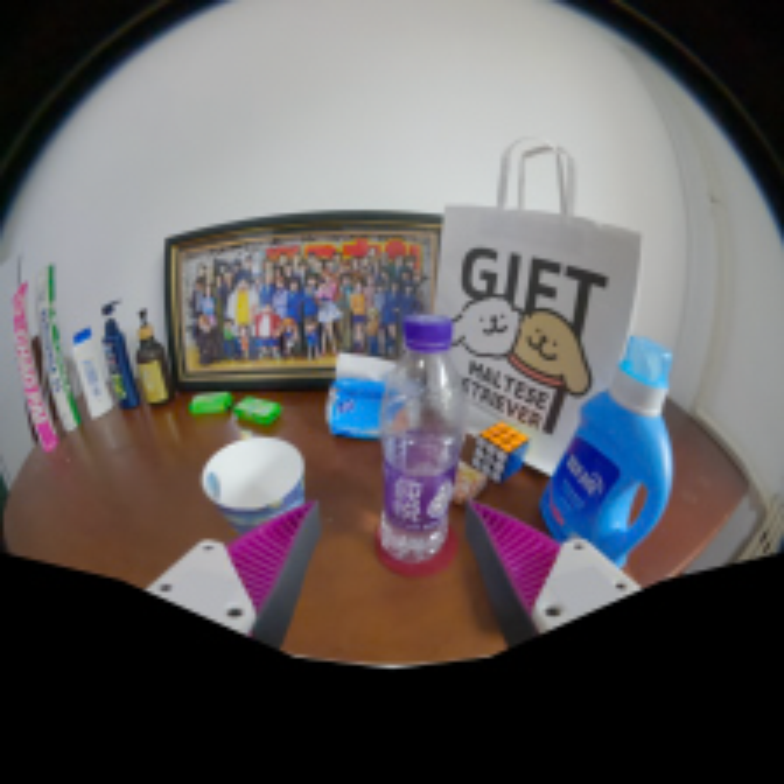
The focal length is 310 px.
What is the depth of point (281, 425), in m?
0.48
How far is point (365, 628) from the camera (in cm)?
20.8
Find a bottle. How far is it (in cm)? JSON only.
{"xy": [421, 404], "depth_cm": 19.7}
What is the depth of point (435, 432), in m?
0.20
